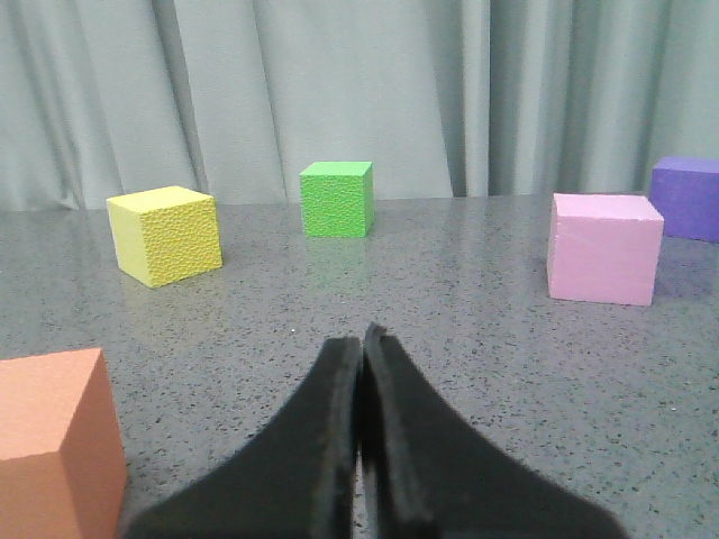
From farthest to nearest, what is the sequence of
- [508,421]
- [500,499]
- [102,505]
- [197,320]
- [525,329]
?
[197,320], [525,329], [508,421], [102,505], [500,499]

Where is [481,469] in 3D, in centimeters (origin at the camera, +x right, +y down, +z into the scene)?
(1.5, 2.8, 6.8)

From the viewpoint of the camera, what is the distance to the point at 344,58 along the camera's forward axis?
606 mm

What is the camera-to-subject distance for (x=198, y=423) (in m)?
0.262

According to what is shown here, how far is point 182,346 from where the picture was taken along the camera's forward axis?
0.332 m

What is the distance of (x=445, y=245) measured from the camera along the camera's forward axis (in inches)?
19.22

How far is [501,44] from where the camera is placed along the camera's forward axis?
620mm

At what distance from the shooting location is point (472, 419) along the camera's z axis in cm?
25.9

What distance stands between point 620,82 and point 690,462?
0.495 meters

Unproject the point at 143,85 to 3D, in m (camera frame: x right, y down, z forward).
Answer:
(-0.234, -0.171, 0.599)

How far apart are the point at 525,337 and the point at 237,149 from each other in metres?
0.410

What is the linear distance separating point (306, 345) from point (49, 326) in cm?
17.6

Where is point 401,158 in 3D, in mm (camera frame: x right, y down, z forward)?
(48, -99, 636)

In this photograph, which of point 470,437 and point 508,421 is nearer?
point 470,437

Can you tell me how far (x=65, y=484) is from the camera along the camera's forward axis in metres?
0.160

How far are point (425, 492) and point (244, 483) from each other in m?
0.021

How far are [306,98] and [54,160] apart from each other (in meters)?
0.302

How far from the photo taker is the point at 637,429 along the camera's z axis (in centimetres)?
24.9

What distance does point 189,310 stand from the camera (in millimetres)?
378

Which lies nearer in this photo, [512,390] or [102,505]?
[102,505]

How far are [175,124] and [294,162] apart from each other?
0.138m

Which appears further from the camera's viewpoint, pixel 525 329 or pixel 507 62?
pixel 507 62

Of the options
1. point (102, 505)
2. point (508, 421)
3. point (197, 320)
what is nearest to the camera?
point (102, 505)
